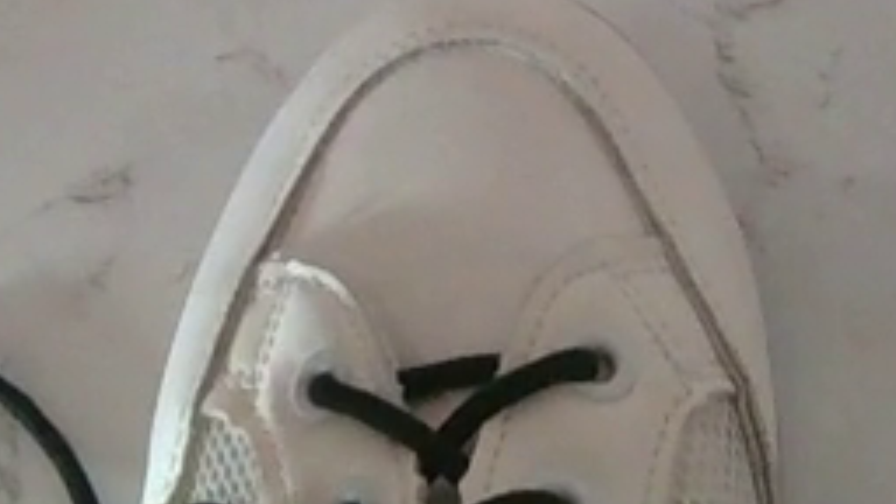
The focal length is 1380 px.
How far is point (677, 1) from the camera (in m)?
0.25
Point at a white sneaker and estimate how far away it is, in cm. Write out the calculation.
Position in the image: (484, 194)
Opposite edges: (222, 222), (775, 452)
Span in the image = sqrt((775 - 222)**2 + (452 - 222)**2) = 599 px
Actual span ~ 8.3 cm
Distance from the camera = focal length * actual span / span in the image = 1380 * 8.3 / 599 = 19.1 cm
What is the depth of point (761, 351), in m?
0.17
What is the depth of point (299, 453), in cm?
17.1
